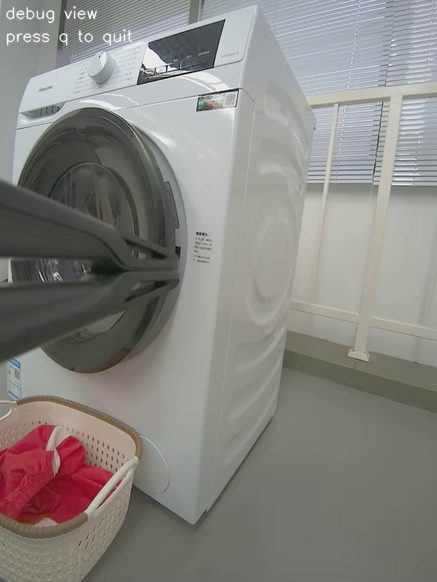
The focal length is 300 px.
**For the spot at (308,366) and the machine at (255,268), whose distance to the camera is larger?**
The spot at (308,366)

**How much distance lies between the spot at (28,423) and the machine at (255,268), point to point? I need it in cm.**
Around 50.9 centimeters

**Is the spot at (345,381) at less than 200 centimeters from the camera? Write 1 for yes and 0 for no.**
1

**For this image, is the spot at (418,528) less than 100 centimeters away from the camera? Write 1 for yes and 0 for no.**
1

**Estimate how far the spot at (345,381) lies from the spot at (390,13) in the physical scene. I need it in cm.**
Around 137.0 centimeters

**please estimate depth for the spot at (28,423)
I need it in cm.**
Around 56.8 centimeters

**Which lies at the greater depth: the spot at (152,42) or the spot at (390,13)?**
The spot at (390,13)

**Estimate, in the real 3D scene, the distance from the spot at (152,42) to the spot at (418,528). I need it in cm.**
Around 98.5 centimeters

